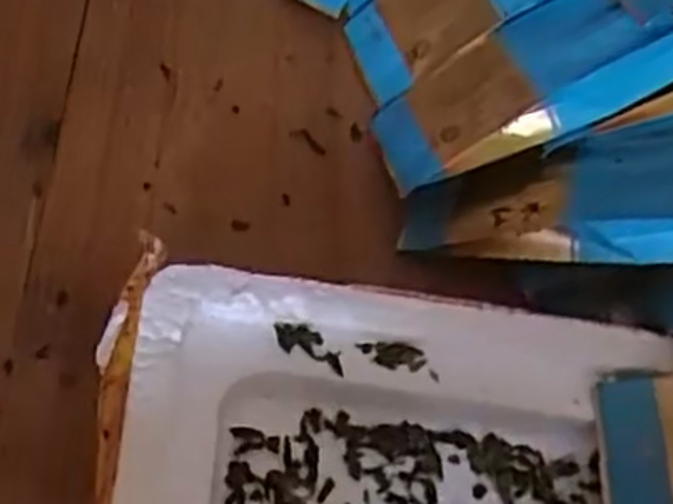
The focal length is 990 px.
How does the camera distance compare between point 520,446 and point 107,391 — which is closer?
point 107,391

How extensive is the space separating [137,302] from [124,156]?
107mm

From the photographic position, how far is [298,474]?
34.4 cm

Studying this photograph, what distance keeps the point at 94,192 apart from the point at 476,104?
0.541 ft

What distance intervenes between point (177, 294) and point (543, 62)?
18.9cm

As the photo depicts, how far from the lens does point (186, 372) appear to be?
1.080 feet

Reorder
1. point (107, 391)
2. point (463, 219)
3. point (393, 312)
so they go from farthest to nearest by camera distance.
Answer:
point (463, 219) → point (393, 312) → point (107, 391)

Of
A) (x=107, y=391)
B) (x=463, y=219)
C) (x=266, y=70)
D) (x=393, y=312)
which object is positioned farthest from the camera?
(x=266, y=70)

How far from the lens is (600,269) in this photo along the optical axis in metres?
0.405

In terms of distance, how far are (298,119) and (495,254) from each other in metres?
0.109

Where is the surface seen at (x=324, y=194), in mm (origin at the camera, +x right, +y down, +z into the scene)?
(-5, -25, 438)

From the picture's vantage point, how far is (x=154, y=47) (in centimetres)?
44.7

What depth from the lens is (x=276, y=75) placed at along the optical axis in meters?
0.462

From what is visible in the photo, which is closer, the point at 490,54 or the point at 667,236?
the point at 667,236

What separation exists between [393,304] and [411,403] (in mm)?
34

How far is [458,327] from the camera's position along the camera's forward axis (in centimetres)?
35.9

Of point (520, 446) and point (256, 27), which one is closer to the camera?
point (520, 446)

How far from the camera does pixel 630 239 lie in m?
0.393

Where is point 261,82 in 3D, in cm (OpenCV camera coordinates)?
(-3.5, -7.9, 45.9)

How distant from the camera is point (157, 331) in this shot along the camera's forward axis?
329mm

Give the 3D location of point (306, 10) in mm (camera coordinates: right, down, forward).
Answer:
(-14, -119, 484)

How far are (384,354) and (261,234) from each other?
9.3 cm

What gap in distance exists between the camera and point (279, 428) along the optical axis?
13.76 inches
